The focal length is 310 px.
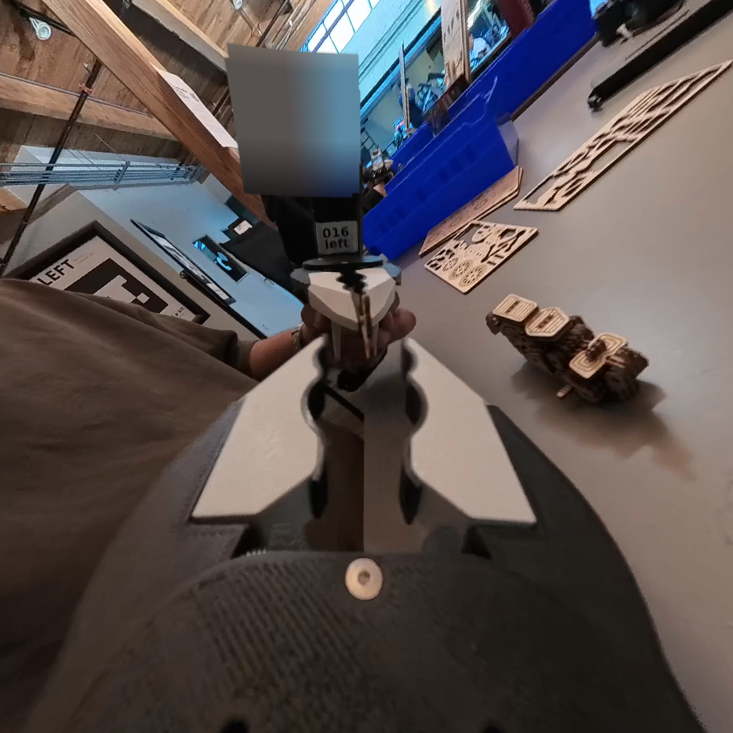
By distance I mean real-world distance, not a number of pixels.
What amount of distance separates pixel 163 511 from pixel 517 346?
20.3 centimetres

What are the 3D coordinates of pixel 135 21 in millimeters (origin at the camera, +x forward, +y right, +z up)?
(3026, -2274, 3390)

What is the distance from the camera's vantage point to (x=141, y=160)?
4.353 m

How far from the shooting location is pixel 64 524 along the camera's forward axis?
164mm

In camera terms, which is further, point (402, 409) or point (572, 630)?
point (402, 409)

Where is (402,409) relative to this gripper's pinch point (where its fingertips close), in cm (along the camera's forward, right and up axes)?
(12.0, 3.2, -5.3)

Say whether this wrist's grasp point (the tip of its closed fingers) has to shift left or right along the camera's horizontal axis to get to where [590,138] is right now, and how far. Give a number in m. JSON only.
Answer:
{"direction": "right", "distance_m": 0.259}

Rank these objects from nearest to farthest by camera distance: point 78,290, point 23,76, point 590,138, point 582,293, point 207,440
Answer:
point 207,440, point 582,293, point 590,138, point 78,290, point 23,76

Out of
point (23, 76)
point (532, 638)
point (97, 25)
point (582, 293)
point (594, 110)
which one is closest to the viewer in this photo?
point (532, 638)

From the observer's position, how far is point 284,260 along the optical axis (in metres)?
1.337

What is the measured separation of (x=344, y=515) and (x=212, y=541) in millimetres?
199

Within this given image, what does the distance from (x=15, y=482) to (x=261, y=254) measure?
124.7 cm

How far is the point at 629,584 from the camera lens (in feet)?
0.174

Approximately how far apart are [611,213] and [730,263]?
115 mm

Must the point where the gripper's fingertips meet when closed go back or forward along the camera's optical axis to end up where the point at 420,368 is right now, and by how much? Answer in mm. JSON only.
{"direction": "back", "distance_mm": 43}

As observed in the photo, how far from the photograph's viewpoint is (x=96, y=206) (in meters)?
3.431

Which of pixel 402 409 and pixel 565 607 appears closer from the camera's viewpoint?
pixel 565 607

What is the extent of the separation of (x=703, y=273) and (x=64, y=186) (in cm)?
497.1

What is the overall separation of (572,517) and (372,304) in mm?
141

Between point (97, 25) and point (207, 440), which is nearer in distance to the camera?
point (207, 440)

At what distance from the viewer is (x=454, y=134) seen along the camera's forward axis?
44.6cm

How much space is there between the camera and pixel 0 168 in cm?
258.3

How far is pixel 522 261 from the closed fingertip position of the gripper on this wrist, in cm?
22.1

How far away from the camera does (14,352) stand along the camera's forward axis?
22.5 centimetres

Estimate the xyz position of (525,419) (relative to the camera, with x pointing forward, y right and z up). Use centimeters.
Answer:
(18.0, 9.3, -3.1)

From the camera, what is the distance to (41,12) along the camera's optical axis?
2439 mm

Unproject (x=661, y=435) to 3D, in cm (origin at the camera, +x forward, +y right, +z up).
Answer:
(13.0, 12.4, -2.9)
